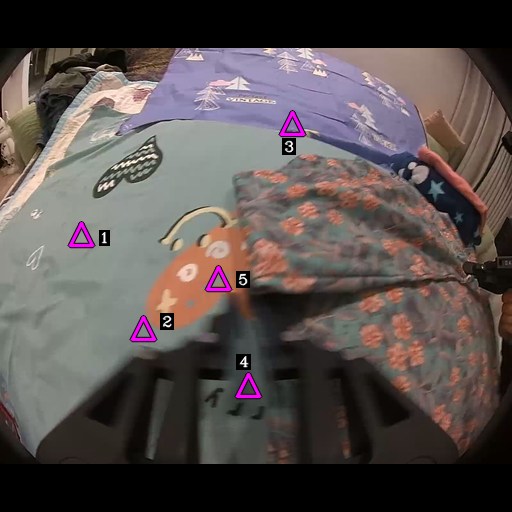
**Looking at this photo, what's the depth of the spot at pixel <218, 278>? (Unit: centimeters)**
The camera sees the spot at pixel <218, 278> at a depth of 14.5 centimetres.

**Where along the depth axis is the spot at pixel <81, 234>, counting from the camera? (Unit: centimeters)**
The camera is separated from the spot at pixel <81, 234> by 20.4 centimetres.

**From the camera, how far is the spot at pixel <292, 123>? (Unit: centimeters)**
The depth of the spot at pixel <292, 123> is 48.4 centimetres.

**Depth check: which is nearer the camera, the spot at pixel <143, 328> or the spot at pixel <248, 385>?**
Of the spot at pixel <143, 328> and the spot at pixel <248, 385>, the camera is closer to the spot at pixel <248, 385>.

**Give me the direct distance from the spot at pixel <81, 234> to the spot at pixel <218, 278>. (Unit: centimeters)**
A string stretched from the spot at pixel <81, 234> to the spot at pixel <218, 278> would measure 22.7 centimetres.

